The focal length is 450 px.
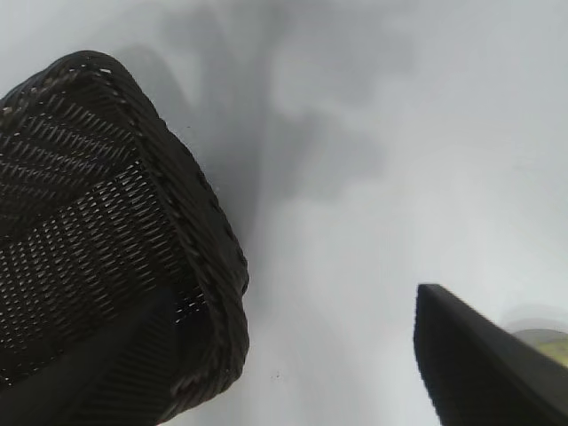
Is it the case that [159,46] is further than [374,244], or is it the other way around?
[159,46]

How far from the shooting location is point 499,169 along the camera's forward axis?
0.959 ft

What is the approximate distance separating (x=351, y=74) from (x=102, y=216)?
0.707ft

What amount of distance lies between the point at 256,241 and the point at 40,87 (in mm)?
170

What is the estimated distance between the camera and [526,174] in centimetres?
28.8

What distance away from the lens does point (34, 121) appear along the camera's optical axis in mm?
284

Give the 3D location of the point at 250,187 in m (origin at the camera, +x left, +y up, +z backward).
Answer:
(0.027, 0.011, -0.341)

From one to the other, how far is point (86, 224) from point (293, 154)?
0.554 feet

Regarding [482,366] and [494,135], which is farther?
[494,135]

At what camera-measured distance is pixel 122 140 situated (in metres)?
0.333

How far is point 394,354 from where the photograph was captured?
11.90 inches

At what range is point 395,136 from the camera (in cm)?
31.3

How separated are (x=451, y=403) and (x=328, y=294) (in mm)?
224

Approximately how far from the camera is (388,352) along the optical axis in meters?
0.303

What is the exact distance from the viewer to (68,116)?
0.295 meters

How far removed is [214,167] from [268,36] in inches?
4.23

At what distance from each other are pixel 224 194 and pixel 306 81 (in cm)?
10.5

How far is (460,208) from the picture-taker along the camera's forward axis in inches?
11.70

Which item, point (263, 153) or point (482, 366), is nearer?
point (482, 366)

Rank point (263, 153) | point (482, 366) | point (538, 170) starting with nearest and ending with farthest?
point (482, 366) → point (538, 170) → point (263, 153)

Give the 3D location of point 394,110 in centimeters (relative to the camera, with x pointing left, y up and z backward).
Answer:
(-7.4, 6.4, -31.5)

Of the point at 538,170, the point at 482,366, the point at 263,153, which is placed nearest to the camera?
the point at 482,366

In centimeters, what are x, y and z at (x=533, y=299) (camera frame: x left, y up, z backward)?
(-15.1, -5.9, -28.1)
